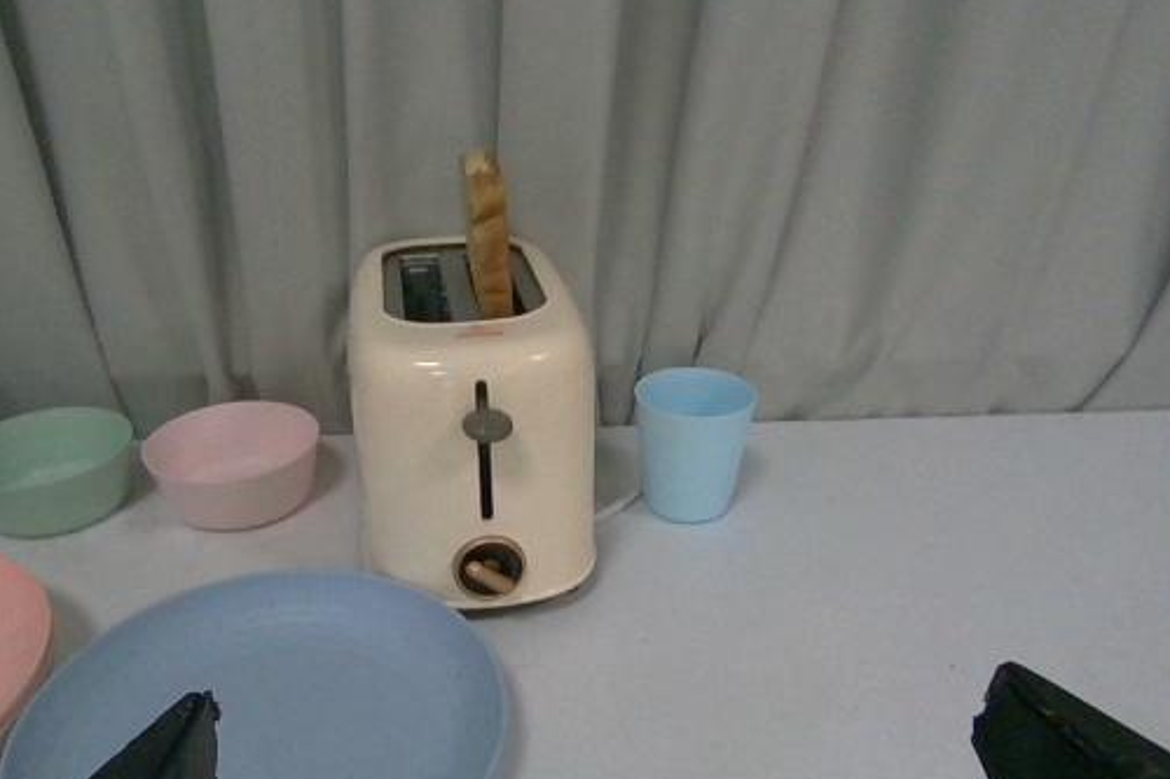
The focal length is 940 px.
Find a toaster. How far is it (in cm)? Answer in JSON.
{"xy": [476, 412], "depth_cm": 45.3}
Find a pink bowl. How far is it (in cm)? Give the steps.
Pixel: (228, 490)
Edges: (146, 465), (314, 465)
Size in pixels = 314 - 146 = 168 px
True size: about 11.5 cm
Depth = focal length * true size / size in pixels = 940 * 11.5 / 168 = 64.3 cm
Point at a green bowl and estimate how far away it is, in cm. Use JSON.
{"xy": [45, 499], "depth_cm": 59.4}
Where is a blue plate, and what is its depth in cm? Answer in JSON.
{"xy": [361, 698], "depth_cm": 47.5}
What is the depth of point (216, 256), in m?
0.637
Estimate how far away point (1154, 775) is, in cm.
7.8
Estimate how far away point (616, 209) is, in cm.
62.7
